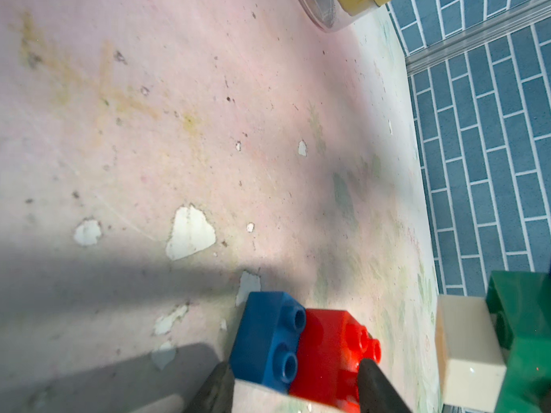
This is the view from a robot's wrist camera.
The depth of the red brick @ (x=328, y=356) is 0.097 metres.
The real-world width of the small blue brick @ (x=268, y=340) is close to 0.024 metres.
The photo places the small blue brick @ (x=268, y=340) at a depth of 0.095 metres.
